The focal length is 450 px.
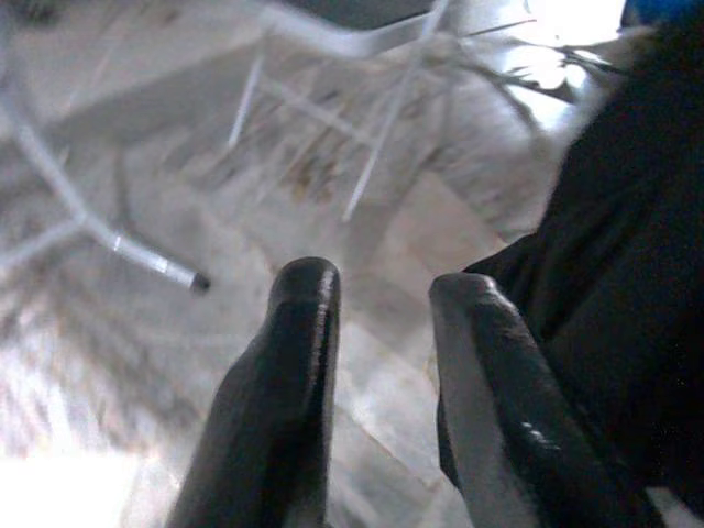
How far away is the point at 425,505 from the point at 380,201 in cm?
64.3

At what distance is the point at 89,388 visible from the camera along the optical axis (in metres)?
0.729

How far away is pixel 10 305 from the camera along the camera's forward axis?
816 mm

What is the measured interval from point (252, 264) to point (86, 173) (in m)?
0.492

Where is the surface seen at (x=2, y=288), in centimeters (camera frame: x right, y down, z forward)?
(-66.6, 4.8, 83.7)

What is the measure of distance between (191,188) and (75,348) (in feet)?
1.412

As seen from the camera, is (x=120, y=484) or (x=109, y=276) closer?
(x=120, y=484)

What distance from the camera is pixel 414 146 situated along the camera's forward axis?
1208mm

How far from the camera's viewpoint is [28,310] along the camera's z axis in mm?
812

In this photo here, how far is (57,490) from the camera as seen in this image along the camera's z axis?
0.634 meters

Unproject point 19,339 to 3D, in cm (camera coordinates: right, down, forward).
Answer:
(-58.8, 13.3, 77.5)

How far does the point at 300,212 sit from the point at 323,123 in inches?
14.36

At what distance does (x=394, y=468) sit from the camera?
0.689 m

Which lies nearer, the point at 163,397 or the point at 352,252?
the point at 163,397

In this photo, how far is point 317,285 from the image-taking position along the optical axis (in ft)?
0.283

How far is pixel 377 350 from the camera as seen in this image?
813 millimetres

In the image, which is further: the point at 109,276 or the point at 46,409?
the point at 109,276

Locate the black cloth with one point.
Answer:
[616, 275]
